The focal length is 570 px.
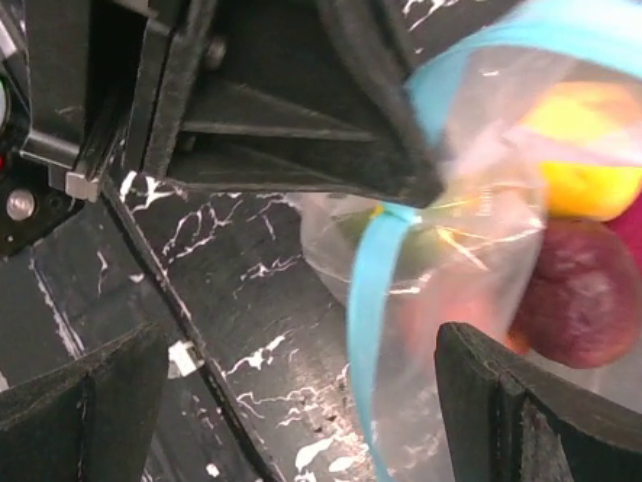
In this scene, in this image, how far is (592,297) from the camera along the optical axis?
20.2cm

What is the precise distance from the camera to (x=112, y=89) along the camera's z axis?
0.412 ft

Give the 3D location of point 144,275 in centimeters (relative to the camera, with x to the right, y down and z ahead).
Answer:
(-11.3, 2.2, 36.6)

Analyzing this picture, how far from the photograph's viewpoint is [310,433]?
32.9 cm

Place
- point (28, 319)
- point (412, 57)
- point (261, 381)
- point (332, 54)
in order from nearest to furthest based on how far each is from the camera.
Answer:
point (332, 54), point (412, 57), point (261, 381), point (28, 319)

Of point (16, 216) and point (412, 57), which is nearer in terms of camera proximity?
point (412, 57)

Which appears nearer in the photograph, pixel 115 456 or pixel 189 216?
pixel 115 456

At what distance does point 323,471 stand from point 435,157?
9.26 inches

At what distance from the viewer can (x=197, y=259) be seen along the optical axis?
14.08 inches

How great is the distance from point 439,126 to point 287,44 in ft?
0.15

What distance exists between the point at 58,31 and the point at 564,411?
101 millimetres

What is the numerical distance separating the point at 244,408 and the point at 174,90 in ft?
0.85

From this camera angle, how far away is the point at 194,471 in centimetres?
34.1

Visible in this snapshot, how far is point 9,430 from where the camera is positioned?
7.5 centimetres

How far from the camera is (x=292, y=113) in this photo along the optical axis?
134 millimetres

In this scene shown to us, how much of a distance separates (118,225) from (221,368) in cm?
11.6

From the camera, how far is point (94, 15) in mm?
96

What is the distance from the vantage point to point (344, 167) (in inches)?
6.00

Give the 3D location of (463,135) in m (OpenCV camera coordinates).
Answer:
(0.037, -0.028, 0.149)

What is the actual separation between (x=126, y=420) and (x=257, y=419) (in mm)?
230

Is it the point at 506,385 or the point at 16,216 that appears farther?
the point at 16,216

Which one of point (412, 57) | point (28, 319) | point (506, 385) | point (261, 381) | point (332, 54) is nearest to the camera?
point (506, 385)

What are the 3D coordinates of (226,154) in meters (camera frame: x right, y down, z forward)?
(-0.024, -0.022, 0.148)
